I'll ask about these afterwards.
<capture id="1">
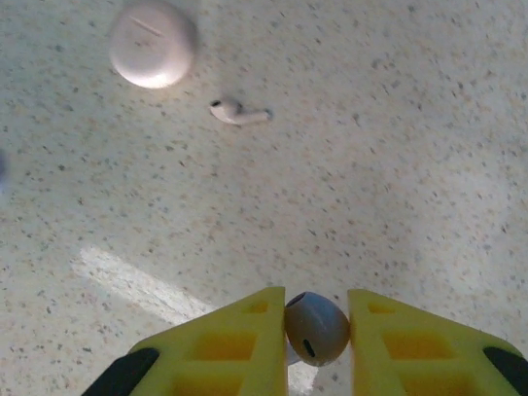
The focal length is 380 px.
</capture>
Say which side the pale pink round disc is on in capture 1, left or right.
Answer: left
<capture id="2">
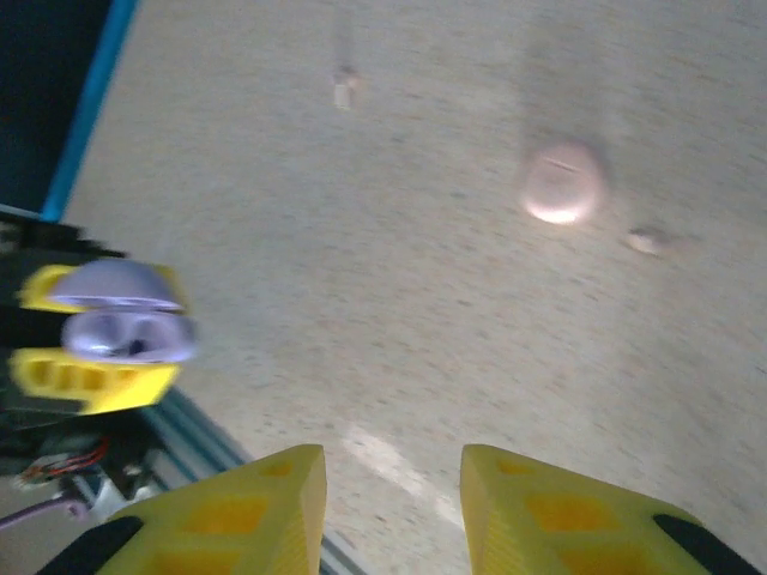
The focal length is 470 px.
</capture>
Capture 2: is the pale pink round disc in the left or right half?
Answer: right
